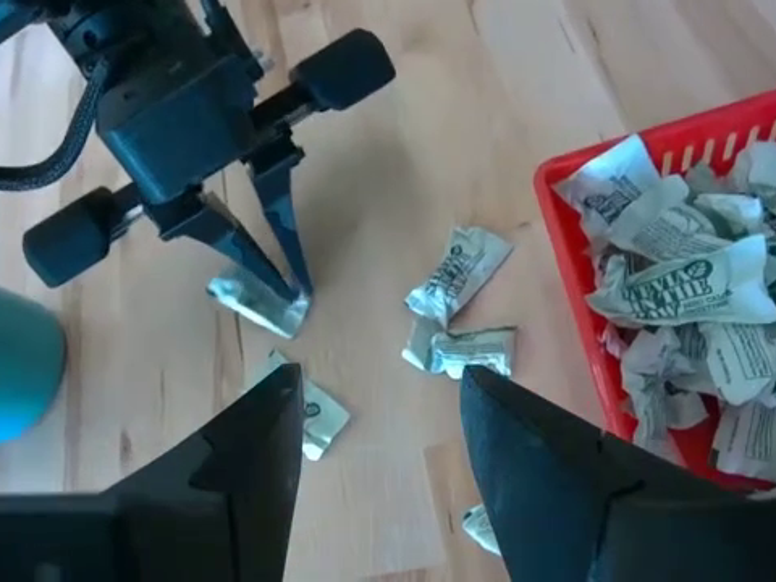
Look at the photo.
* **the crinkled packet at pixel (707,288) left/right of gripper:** right
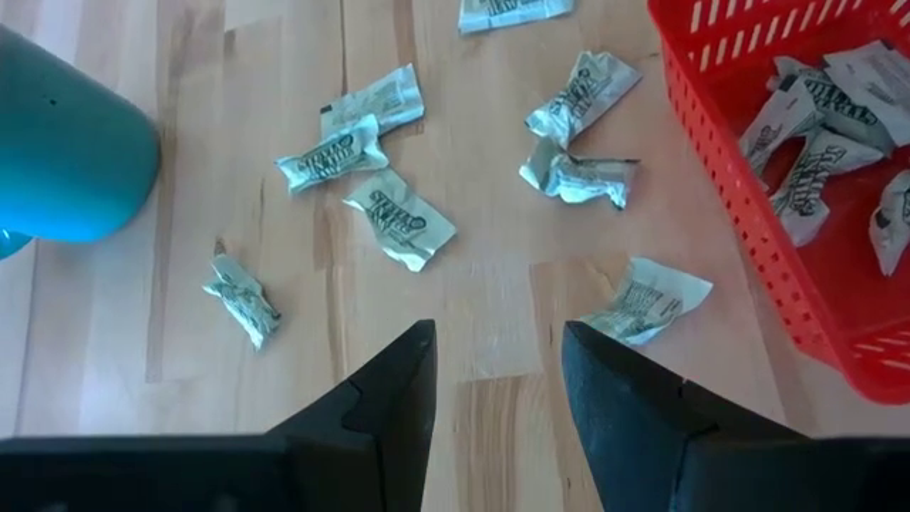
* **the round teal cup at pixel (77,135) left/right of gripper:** left
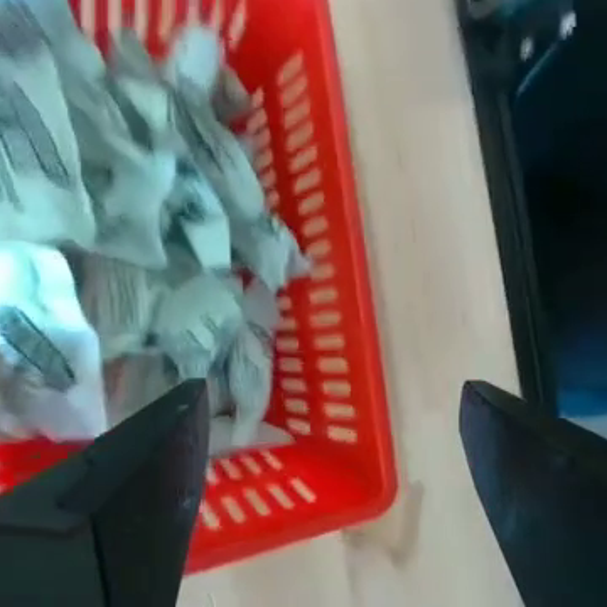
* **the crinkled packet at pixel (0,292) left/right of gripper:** left
